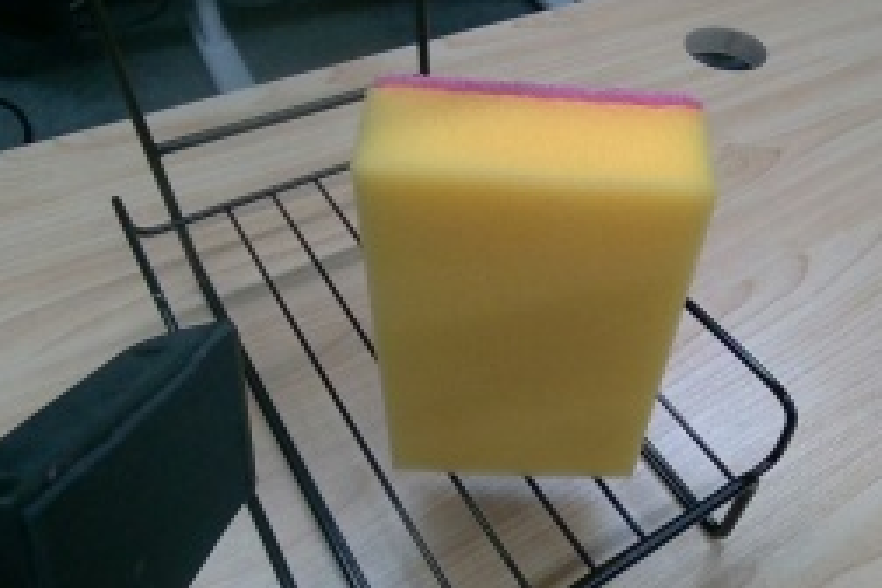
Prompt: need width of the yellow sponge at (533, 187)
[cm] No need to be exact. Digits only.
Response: 7

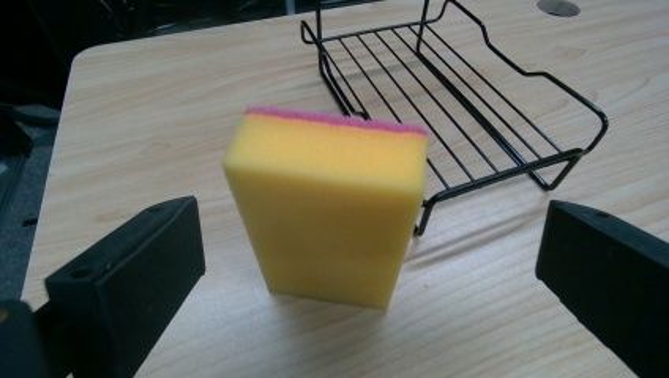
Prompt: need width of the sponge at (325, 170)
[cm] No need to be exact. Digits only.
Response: 7

